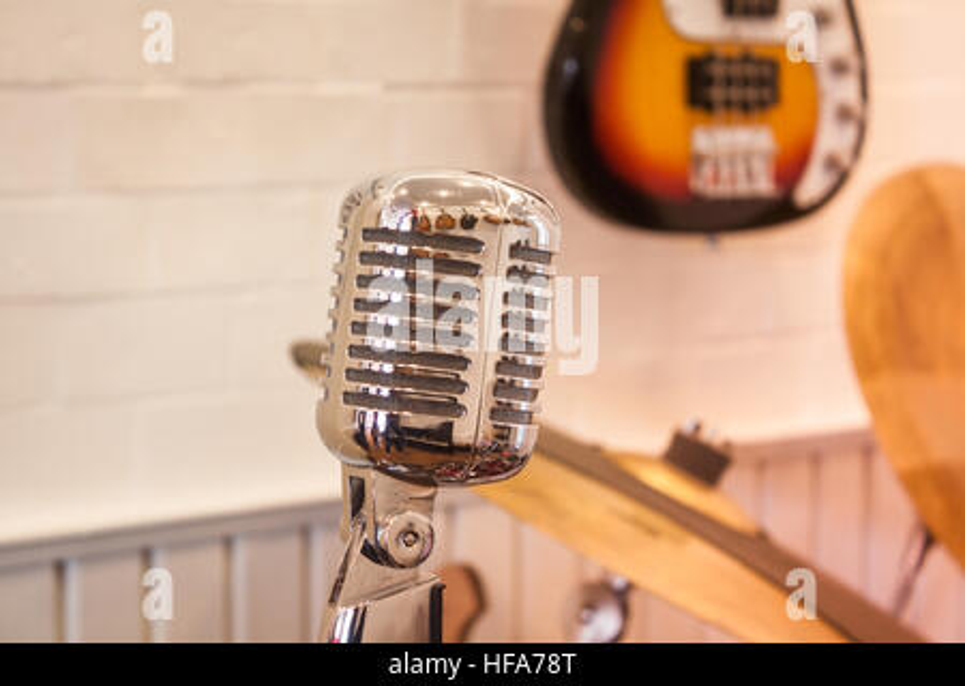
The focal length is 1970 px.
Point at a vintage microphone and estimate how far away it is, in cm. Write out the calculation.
Position in the image: (425, 374)
Endpoints: (374, 639), (468, 172)
Span in pixels = sqrt((468 - 374)^2 + (639 - 172)^2) = 476 px
Real span ≈ 17.0 cm
Depth = focal length * real span / span in pixels = 1970 * 17.0 / 476 = 70.4 cm
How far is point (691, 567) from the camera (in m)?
0.896
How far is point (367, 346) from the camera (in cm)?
69.7
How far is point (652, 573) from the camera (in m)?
0.900
